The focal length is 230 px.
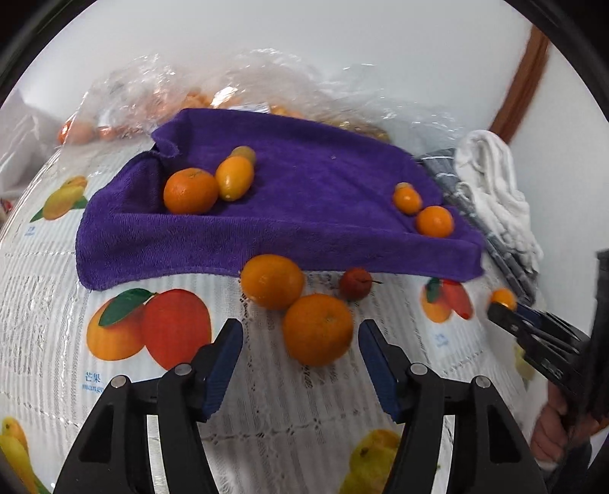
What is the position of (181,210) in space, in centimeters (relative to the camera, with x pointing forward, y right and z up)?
(14.1, -8.1, 3.6)

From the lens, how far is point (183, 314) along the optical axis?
121mm

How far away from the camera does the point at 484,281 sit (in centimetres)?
23.1

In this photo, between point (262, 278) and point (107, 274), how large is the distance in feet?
0.331

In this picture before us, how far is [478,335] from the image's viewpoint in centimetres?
17.5

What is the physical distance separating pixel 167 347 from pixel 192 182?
4.25 inches

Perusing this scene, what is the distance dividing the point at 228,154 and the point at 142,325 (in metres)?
0.191

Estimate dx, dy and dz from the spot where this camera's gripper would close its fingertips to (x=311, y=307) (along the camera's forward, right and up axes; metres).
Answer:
(-0.013, 0.006, 0.013)

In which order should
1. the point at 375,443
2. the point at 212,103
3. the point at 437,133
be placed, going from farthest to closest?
the point at 437,133 > the point at 212,103 > the point at 375,443

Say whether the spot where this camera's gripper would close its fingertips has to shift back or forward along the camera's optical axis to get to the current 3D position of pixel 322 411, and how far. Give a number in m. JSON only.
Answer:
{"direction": "back", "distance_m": 0.021}

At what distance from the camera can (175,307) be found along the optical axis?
12.2 centimetres

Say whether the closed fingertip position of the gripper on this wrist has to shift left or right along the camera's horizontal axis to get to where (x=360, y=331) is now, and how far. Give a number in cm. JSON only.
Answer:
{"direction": "right", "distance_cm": 3.0}

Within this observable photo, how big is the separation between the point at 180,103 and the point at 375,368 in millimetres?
336

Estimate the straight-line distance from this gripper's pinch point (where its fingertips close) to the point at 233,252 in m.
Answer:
0.057

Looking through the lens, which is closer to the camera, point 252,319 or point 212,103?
point 252,319

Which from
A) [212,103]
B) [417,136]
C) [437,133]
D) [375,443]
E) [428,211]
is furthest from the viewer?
[417,136]

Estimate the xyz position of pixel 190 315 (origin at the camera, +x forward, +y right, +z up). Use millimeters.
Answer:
(122, -64, -30)

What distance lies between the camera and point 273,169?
0.224 m

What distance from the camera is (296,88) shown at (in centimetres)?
28.3

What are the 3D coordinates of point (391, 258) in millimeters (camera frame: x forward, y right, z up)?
(173, 71, 4)

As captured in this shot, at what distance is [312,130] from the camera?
0.890 ft

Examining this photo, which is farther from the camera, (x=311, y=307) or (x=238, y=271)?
(x=238, y=271)

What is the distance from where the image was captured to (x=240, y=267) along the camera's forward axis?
5.55 inches

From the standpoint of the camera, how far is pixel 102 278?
10.7 cm

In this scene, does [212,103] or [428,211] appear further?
[212,103]

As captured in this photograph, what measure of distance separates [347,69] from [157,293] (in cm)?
38.3

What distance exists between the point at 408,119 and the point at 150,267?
15.34 inches
